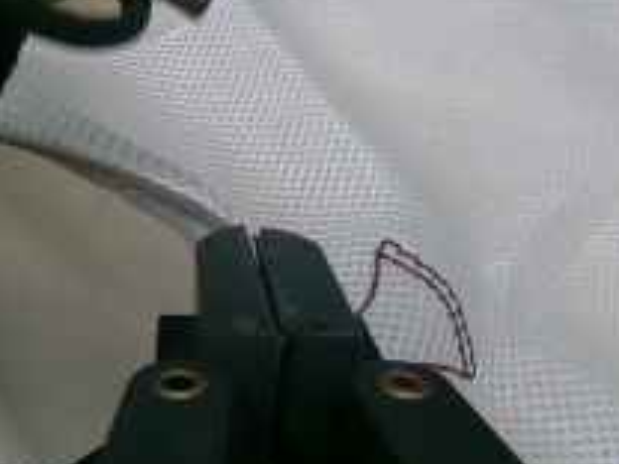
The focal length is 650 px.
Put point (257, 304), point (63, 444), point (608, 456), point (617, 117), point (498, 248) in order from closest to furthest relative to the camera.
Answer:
1. point (257, 304)
2. point (63, 444)
3. point (608, 456)
4. point (498, 248)
5. point (617, 117)

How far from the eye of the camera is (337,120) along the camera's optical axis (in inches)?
11.24

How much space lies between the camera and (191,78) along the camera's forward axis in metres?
0.285

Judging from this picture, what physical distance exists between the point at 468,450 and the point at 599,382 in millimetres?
208

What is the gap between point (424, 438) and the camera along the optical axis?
0.216ft

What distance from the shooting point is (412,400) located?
0.072m

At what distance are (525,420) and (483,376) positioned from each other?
0.063 ft

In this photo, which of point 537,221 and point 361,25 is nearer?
point 537,221

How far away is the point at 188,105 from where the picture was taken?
0.910 feet

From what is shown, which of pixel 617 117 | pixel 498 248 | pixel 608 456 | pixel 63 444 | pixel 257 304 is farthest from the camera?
pixel 617 117

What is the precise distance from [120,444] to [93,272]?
182 millimetres

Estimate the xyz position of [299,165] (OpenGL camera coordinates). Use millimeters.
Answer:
(-5, 28, -271)

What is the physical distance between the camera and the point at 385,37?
319mm

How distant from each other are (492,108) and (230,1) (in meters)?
0.131

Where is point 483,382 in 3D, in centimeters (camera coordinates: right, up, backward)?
(6.0, -5.3, -24.1)

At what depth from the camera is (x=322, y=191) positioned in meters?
0.266

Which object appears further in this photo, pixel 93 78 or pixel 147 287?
pixel 93 78

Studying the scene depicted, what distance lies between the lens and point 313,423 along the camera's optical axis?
82 millimetres

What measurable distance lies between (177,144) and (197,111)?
0.020 m

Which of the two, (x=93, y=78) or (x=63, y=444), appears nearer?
(x=63, y=444)

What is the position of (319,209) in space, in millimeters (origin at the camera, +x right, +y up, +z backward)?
(3, 9, -261)

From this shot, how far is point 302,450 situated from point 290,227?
0.176 m

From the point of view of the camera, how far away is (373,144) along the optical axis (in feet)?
0.934
